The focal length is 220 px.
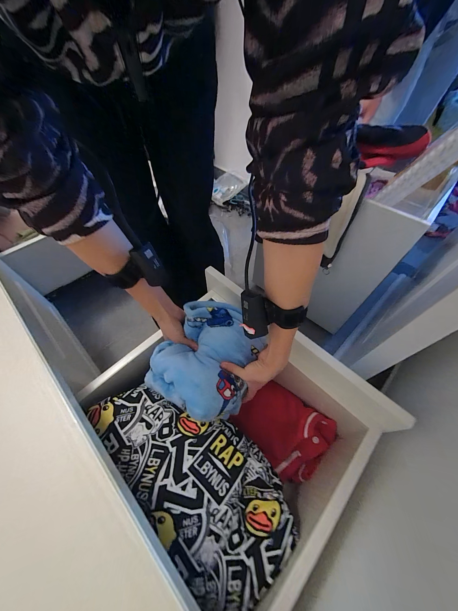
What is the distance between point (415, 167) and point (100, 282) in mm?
1039

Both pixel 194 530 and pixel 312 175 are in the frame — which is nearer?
pixel 312 175

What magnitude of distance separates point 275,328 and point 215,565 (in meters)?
0.356

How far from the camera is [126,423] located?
39.7cm

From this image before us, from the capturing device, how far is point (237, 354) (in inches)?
16.40

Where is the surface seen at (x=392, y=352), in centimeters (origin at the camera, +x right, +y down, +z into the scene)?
(36.1, 10.3, 49.0)

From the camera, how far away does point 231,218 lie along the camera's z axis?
4.210ft

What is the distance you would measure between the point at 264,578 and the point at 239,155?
4.906ft

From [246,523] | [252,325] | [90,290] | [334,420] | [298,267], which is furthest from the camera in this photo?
[90,290]

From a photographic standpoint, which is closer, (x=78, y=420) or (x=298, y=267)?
(x=298, y=267)

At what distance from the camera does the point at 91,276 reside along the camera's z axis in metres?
0.894

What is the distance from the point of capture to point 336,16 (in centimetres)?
12.5

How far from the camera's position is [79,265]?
0.866 meters

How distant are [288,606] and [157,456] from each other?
25.8 centimetres

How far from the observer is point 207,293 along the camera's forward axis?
0.566 meters

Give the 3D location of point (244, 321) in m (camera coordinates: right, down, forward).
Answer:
(0.023, 0.023, 0.333)

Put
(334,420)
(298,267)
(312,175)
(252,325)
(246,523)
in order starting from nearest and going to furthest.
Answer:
1. (312,175)
2. (298,267)
3. (252,325)
4. (246,523)
5. (334,420)

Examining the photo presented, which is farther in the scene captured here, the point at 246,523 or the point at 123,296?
the point at 123,296

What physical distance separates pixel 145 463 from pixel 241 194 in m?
1.304

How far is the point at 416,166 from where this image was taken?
1.482 feet

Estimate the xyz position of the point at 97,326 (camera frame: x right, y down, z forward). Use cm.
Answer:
(-51.2, 8.1, 86.4)

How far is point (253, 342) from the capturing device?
44.8 centimetres

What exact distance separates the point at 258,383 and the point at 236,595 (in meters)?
0.282
